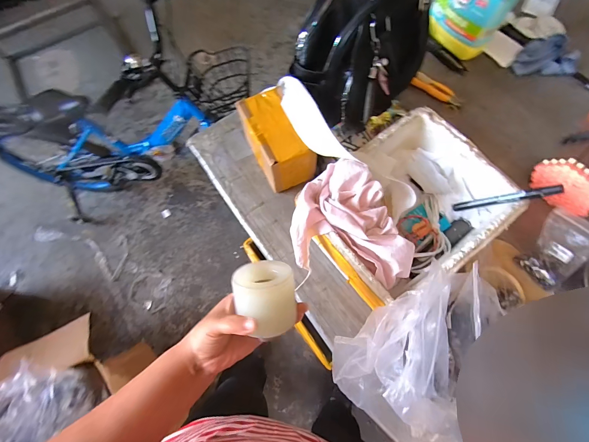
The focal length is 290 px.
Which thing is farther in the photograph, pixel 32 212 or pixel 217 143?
pixel 32 212

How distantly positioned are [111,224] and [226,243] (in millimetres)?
561

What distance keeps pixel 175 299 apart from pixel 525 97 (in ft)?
4.391

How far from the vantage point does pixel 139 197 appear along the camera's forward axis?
1.425m

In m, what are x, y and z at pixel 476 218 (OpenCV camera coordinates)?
(0.308, -0.004, 0.486)

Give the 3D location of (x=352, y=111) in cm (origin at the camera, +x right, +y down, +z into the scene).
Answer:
(10.0, -19.0, 49.9)

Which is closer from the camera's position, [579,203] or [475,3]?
[579,203]

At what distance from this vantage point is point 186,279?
1280mm

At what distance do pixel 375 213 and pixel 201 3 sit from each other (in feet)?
7.344

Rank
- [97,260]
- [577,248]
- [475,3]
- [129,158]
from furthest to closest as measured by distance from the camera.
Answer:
1. [97,260]
2. [129,158]
3. [475,3]
4. [577,248]

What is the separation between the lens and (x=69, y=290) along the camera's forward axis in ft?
4.175

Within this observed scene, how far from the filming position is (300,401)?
1121 millimetres

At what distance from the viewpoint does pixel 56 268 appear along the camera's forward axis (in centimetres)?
132.3

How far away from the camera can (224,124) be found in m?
0.614

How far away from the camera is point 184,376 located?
12.59 inches

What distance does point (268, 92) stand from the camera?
0.509 m

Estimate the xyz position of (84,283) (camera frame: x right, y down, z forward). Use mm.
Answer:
(-934, 279, 1275)

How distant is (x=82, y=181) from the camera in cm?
123.2

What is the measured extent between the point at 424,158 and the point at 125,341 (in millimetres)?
1328

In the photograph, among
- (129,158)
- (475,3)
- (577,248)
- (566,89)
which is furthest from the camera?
(129,158)

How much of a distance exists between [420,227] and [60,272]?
1540 mm

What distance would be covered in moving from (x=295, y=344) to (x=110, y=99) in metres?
1.062

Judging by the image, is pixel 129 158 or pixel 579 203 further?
pixel 129 158
